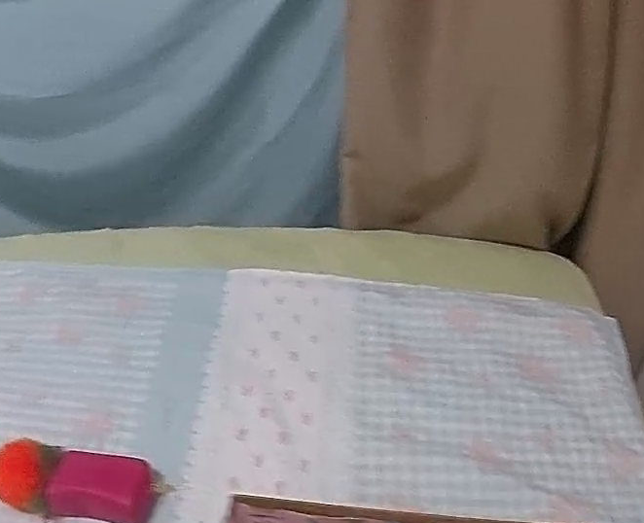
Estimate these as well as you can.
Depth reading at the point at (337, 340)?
27.7 in

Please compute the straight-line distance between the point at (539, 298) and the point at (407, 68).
13.8 in

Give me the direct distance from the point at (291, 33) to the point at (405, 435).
25.8 in

